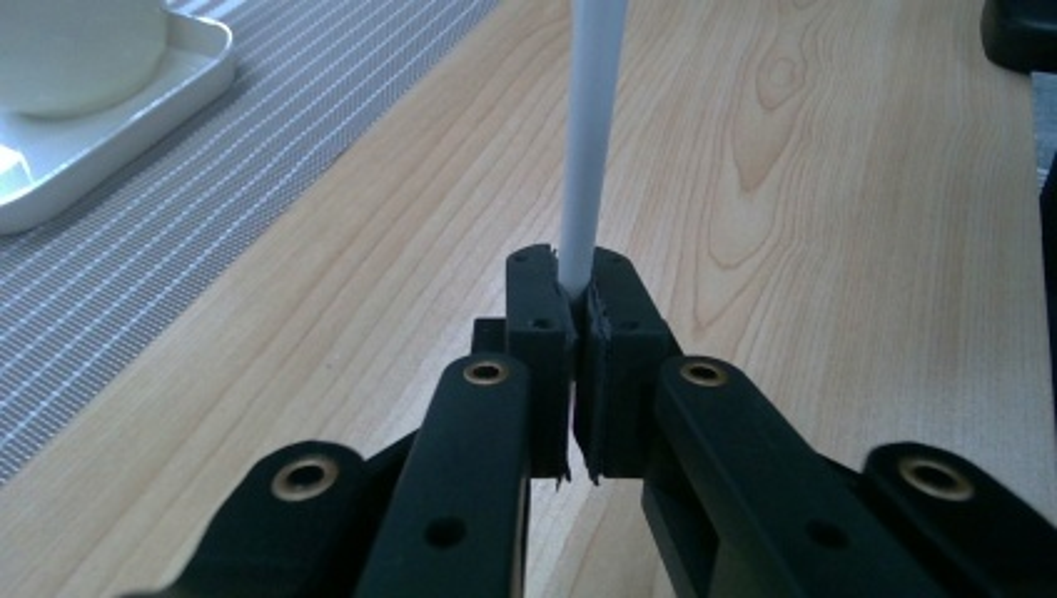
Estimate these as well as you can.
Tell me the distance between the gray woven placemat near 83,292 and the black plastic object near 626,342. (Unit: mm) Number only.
214
